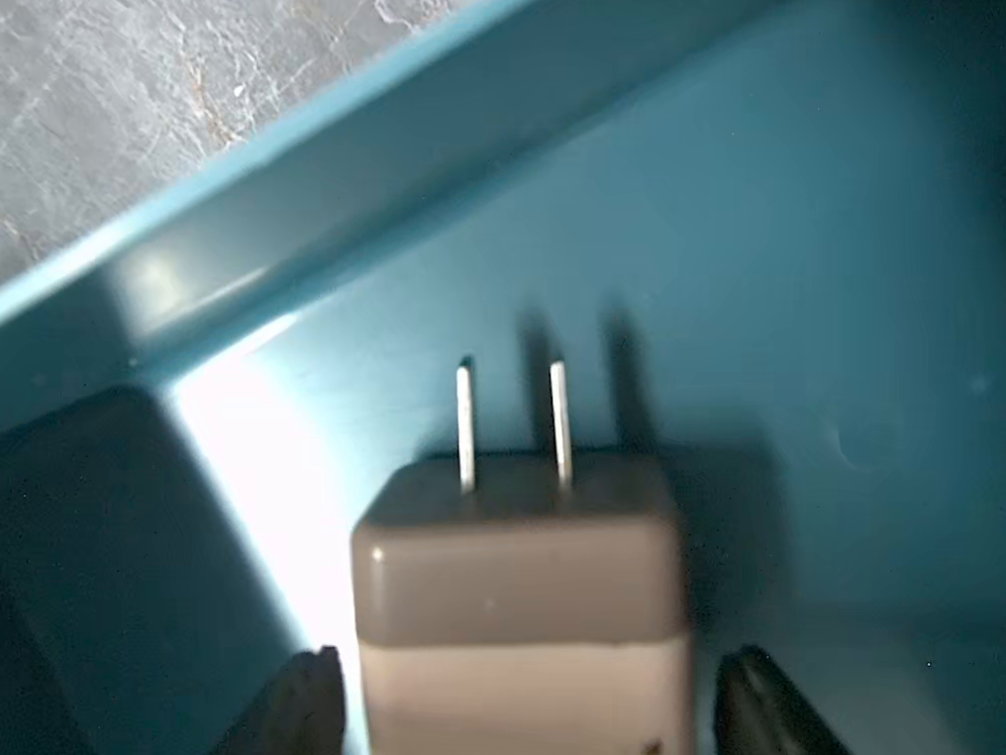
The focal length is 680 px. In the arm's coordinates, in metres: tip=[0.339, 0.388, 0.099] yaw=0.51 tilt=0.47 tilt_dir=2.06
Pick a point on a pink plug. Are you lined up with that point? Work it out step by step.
Pink plug: at (523, 753)
Where the gripper would land: (531, 681)
Error right in the picture: about -0.001 m
Error up in the picture: about 0.000 m
Picture right, in the arm's axes = (cos(yaw), sin(yaw)) = (cos(0.51), sin(0.51)) = (0.873, 0.488)
Picture up, in the arm's axes = (-sin(yaw), cos(yaw)) = (-0.488, 0.873)
Move = error right * picture right + error up * picture up = -0.001 * (0.873, 0.488) + 0.000 * (-0.488, 0.873) = (-0.001, 0.000) m
New position = tip + move = (0.339, 0.388) + (-0.001, 0.000) = (0.338, 0.388) m
Distance to move = sqrt((-0.001)^2 + 0.000^2) = 0.001 m
Lined up (within 0.02 m)? 0.001 < 0.02, so yes
